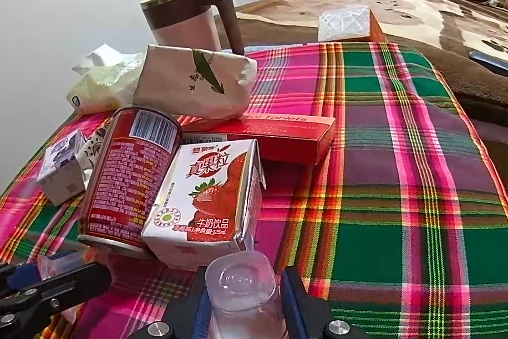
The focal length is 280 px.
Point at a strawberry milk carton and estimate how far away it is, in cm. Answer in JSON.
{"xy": [204, 204], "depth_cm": 14.1}
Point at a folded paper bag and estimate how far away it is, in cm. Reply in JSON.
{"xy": [195, 84], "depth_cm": 16.4}
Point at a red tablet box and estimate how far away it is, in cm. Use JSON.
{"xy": [286, 136], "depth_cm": 15.9}
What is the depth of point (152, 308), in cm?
14.3
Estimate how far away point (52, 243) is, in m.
0.202
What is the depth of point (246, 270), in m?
0.100
